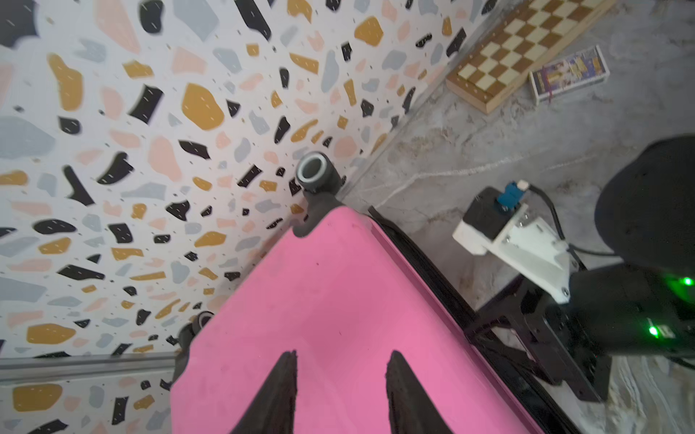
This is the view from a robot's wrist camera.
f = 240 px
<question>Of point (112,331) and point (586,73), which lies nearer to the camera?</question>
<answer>point (586,73)</answer>
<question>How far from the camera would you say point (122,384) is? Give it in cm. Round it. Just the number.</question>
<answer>57</answer>
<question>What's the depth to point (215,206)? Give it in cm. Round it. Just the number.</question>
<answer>49</answer>
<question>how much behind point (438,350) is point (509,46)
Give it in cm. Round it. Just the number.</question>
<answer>25</answer>
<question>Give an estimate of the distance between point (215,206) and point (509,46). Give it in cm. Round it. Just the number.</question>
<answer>64</answer>
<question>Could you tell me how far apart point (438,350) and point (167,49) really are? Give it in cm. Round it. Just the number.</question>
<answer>47</answer>
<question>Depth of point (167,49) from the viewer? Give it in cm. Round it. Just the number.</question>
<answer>33</answer>
